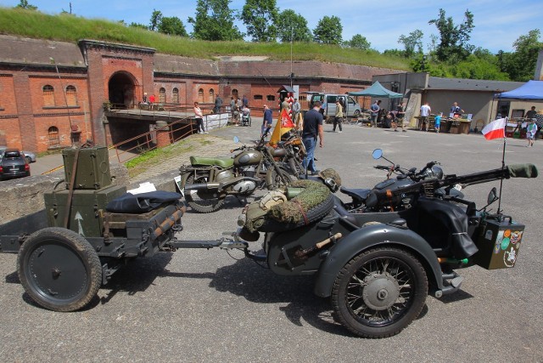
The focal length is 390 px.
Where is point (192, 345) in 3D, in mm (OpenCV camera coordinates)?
(-668, 1380, 3260)

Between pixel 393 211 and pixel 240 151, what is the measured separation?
15.1 ft

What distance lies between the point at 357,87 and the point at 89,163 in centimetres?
3748

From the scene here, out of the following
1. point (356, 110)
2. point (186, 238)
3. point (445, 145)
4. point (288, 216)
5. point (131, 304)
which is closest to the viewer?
point (288, 216)

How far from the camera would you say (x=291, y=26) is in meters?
78.0

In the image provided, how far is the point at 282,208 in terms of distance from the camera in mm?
3293

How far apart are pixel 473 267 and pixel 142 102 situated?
33.5 m

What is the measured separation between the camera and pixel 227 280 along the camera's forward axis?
14.6 ft

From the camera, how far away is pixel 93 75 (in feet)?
103

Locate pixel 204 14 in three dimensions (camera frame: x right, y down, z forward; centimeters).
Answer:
(-1334, -3288, 7650)

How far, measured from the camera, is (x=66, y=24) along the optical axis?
1261 inches

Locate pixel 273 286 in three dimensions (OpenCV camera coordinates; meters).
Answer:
(0.02, 1.17, 4.31)

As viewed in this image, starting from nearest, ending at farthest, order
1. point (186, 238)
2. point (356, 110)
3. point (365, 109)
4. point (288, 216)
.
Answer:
1. point (288, 216)
2. point (186, 238)
3. point (356, 110)
4. point (365, 109)

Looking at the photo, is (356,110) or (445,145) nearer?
(445,145)

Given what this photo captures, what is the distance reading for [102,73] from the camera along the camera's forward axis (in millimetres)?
31969

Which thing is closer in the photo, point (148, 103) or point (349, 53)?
point (148, 103)

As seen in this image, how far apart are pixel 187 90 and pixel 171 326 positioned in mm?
37285

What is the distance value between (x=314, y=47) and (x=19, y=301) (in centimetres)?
3976

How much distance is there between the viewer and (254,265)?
484 centimetres

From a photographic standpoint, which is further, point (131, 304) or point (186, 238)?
point (186, 238)

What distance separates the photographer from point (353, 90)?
127ft

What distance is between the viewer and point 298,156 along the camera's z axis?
9078 mm

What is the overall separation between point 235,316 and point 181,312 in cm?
54
